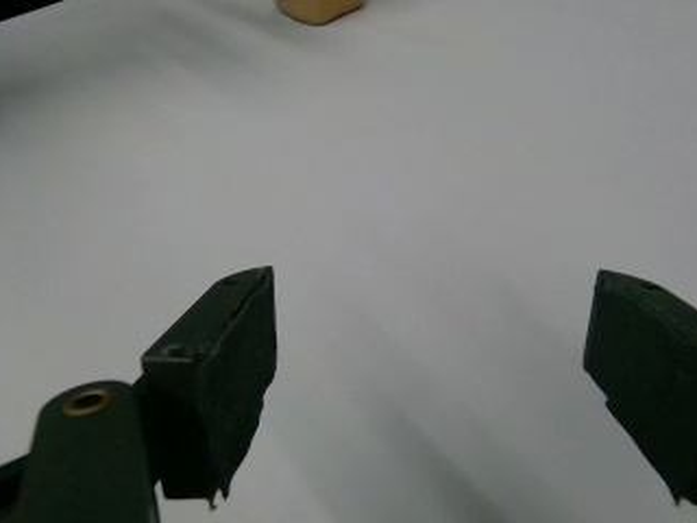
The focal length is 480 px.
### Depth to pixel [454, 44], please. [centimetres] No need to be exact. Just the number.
33

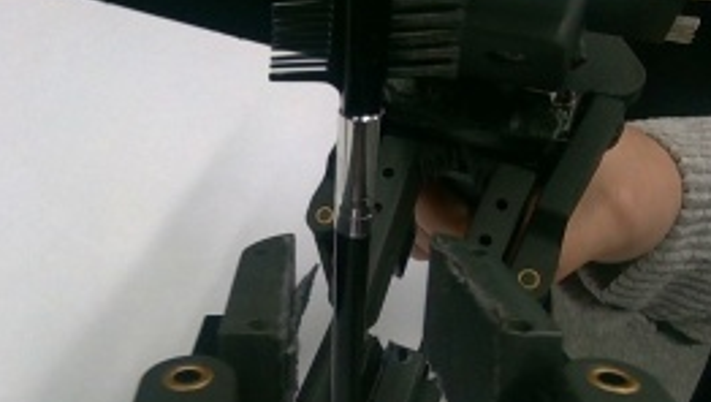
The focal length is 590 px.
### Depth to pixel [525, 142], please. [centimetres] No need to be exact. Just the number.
16

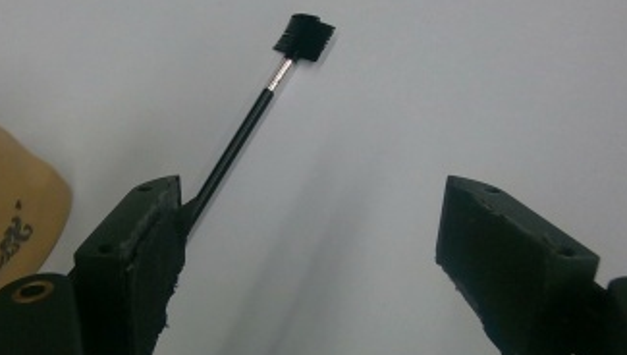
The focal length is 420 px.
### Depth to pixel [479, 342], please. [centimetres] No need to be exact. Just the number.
18

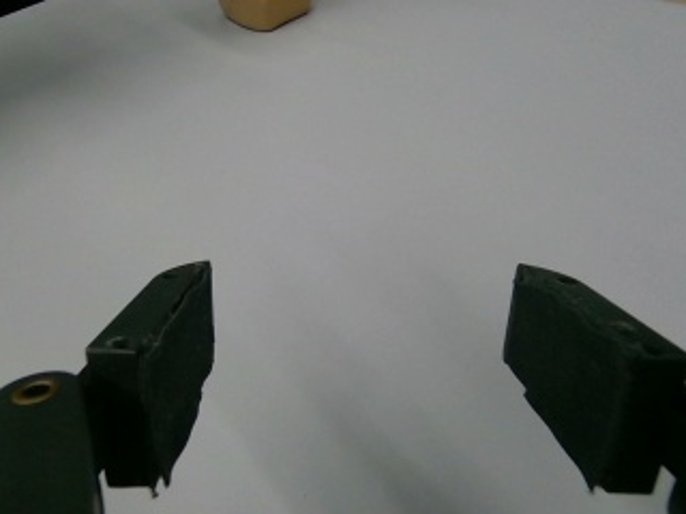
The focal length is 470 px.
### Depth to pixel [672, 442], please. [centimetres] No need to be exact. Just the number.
7

